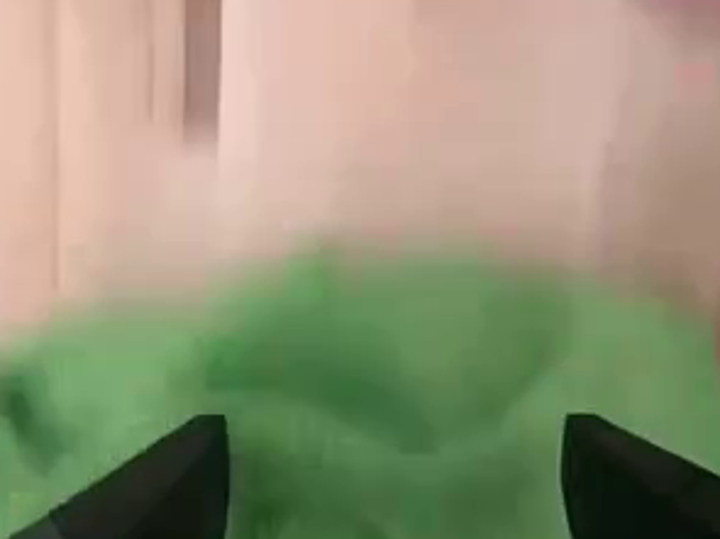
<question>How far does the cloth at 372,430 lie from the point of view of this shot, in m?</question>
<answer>0.187</answer>
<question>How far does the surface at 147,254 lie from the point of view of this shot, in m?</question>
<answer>0.200</answer>
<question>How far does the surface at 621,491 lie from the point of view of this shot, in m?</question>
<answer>0.088</answer>
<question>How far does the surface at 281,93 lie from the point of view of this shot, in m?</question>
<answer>0.194</answer>
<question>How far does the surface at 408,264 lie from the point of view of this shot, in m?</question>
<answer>0.188</answer>
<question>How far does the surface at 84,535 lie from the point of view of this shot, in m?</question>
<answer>0.067</answer>
